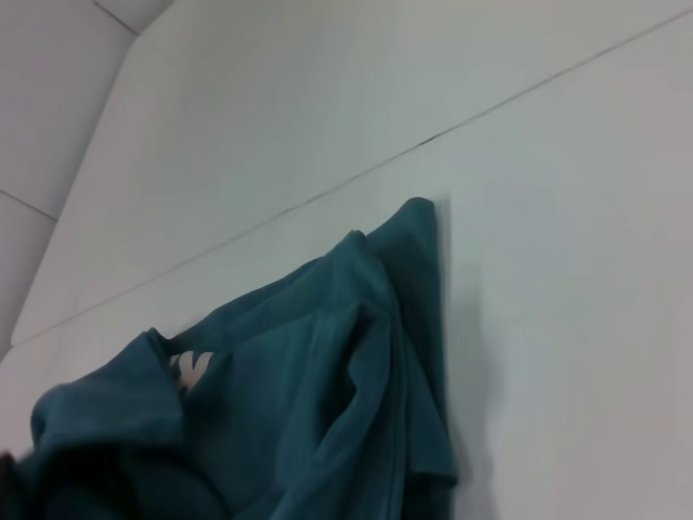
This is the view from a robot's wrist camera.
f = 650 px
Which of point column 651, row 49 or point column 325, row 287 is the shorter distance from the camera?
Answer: point column 651, row 49
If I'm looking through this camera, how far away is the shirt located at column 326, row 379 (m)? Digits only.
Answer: 0.308
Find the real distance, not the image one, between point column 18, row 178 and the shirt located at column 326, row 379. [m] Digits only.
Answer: 0.818
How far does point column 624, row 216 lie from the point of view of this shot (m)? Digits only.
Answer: 0.293
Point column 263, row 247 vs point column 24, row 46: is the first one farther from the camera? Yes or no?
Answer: no
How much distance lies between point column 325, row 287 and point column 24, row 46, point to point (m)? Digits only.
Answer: 0.826
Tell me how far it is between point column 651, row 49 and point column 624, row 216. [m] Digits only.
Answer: 0.095
